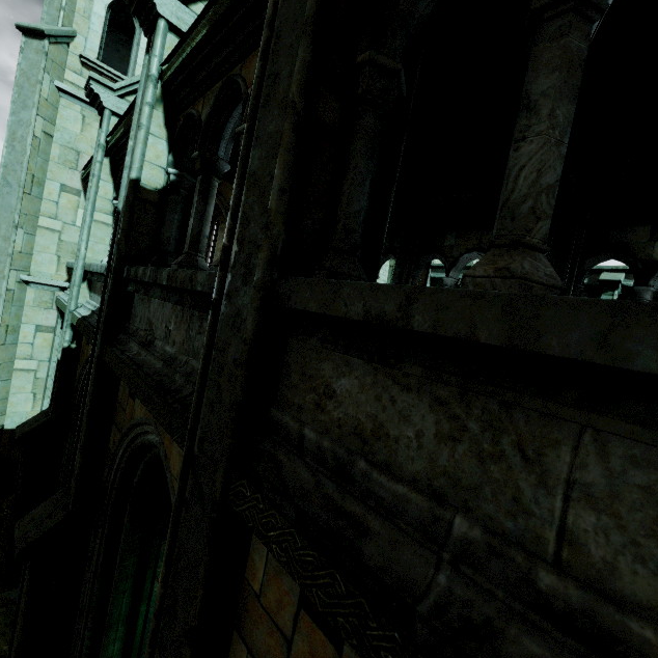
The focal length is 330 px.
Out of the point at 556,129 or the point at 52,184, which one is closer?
the point at 556,129

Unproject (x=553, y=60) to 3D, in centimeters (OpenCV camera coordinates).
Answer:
(79, -95, 117)

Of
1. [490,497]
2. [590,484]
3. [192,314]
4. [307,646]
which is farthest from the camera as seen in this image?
[192,314]

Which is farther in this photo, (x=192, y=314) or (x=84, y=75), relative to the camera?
(x=84, y=75)

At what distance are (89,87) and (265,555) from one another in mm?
7923

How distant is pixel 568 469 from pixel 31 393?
11544mm

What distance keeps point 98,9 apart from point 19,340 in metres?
8.58

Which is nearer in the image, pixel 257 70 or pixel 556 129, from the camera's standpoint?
pixel 556 129

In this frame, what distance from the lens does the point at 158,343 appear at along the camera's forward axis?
316 cm

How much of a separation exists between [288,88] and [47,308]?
9988 mm

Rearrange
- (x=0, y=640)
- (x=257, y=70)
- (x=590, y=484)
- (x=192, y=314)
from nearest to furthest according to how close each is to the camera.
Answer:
(x=590, y=484) → (x=257, y=70) → (x=192, y=314) → (x=0, y=640)

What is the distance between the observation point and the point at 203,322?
2.58 meters

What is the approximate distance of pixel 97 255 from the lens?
20.9ft

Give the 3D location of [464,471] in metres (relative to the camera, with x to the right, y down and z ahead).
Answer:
(0.43, 0.45, 1.06)

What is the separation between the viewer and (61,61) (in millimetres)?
8028

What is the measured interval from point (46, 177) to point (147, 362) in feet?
27.8

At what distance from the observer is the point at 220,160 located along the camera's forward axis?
3.45m

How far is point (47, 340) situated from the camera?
873 cm

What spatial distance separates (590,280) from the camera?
1457 centimetres

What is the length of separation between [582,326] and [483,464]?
0.51m

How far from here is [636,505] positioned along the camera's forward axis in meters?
0.77

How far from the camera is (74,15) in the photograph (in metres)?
8.11

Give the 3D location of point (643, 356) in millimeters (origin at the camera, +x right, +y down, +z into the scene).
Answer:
(646, 57, 682)
